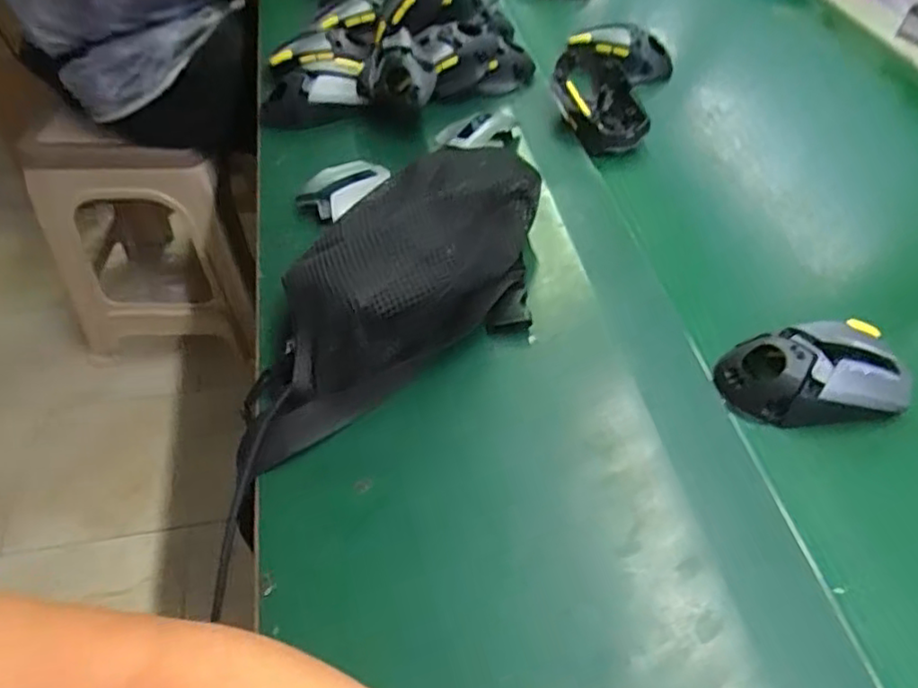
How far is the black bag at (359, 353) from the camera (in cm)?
46.3
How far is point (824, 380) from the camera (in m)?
0.416
